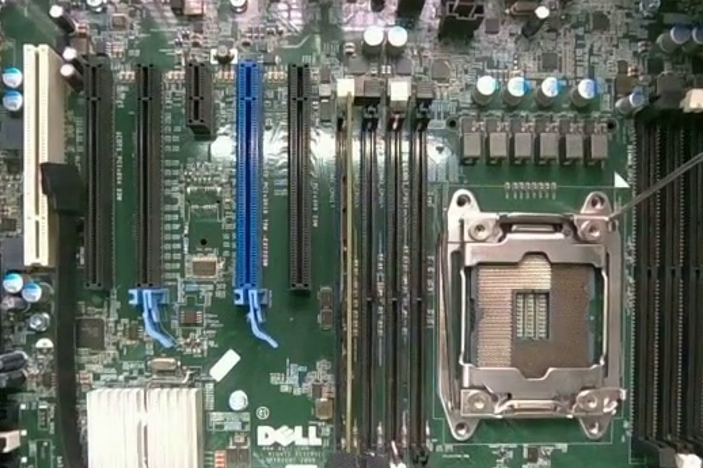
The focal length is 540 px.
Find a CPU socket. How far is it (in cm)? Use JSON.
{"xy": [531, 281], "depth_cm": 22.0}
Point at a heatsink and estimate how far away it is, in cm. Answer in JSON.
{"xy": [145, 437], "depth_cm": 21.5}
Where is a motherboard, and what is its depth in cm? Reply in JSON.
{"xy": [358, 243], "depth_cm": 22.0}
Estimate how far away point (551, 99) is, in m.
0.216
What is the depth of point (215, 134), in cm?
22.1
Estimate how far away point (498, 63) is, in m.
0.222
